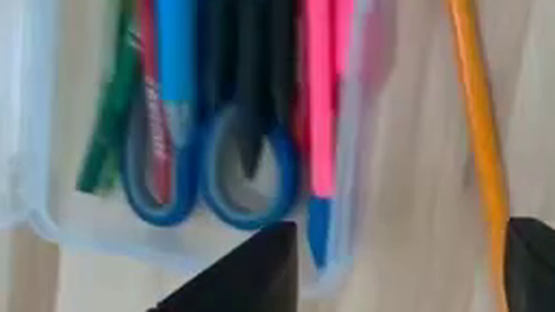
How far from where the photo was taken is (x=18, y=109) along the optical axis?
0.314 metres

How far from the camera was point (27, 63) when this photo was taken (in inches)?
12.16

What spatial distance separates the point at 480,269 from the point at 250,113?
96mm

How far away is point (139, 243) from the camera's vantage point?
0.296 meters

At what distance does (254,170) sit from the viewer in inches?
10.34

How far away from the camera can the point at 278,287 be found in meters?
0.088

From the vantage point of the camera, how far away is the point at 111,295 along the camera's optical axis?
0.306 metres

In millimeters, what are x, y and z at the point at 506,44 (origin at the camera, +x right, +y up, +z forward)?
(74, 36, 221)

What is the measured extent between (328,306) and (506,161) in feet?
0.282

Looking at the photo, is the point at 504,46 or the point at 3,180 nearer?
the point at 504,46

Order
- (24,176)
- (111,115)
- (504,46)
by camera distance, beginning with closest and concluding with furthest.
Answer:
(504,46) → (111,115) → (24,176)

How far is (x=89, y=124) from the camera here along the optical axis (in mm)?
298

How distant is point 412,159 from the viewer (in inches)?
9.45

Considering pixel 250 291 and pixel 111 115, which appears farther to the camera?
pixel 111 115

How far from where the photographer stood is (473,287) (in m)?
0.237

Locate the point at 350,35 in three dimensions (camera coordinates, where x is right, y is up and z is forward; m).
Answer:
(0.025, 0.041, 0.238)

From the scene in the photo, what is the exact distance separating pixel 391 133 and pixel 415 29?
0.037m

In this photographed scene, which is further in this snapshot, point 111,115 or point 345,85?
point 111,115

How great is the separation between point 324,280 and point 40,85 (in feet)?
0.484

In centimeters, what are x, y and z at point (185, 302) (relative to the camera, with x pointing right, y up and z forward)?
(-1.0, -1.6, 7.8)

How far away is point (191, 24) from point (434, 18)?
87 mm

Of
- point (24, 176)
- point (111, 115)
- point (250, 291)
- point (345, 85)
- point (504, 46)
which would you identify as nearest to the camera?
point (250, 291)

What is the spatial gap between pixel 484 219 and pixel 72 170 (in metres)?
0.173
